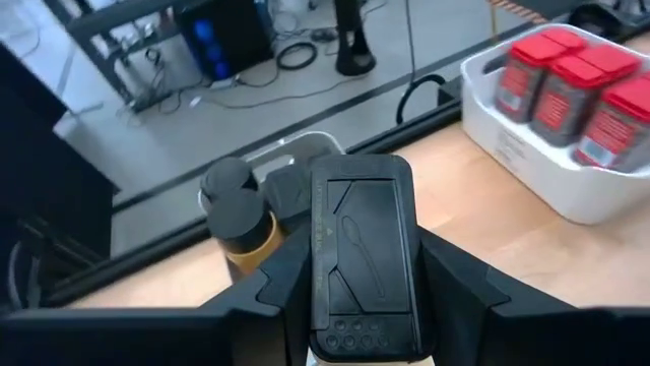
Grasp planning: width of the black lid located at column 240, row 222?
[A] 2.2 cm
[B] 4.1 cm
B
